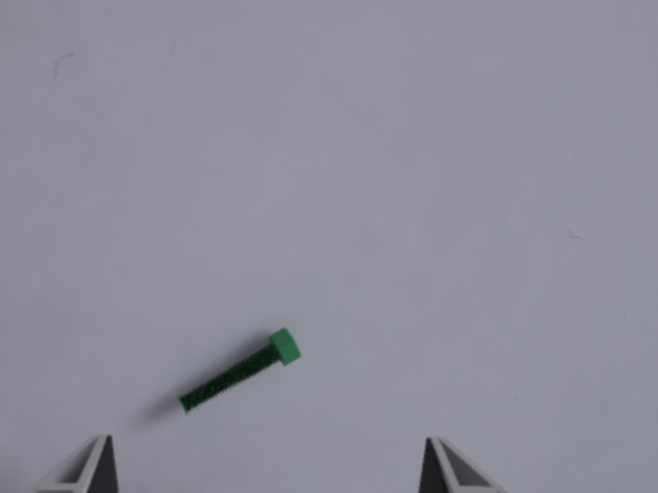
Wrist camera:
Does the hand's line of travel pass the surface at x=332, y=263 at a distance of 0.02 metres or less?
nope
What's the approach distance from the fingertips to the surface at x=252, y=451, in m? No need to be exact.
Something like 0.03 metres.
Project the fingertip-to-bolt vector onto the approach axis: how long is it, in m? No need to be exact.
The bolt is 0.03 metres ahead.
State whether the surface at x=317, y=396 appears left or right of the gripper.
Looks like right.
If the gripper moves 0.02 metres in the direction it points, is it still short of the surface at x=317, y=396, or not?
yep
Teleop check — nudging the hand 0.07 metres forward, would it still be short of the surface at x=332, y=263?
nope
